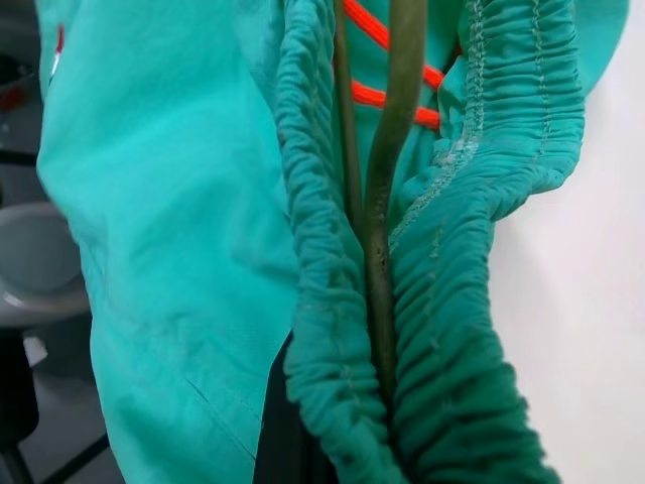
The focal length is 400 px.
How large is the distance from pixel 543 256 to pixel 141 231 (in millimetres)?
184

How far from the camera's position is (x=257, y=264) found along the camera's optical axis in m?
0.115

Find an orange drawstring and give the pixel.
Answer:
(371, 27)

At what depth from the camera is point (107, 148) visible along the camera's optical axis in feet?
0.456

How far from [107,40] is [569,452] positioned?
27.3 centimetres

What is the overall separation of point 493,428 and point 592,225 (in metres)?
0.175

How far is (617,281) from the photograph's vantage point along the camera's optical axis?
7.84 inches

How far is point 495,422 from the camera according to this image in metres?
0.067

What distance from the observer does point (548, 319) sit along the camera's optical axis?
0.196 meters

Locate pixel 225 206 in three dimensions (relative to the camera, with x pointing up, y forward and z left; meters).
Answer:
(0.011, 0.120, 0.028)

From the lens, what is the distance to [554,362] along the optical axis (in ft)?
0.644

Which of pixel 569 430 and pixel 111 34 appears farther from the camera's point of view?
pixel 569 430

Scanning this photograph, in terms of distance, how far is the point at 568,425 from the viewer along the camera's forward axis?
196 millimetres

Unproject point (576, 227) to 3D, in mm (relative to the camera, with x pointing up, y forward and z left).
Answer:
(7, 198, -130)

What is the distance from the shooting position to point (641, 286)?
20.0 cm

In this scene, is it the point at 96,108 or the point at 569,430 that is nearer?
the point at 96,108

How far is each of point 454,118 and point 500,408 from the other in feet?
0.283

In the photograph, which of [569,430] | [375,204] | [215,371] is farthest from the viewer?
[569,430]
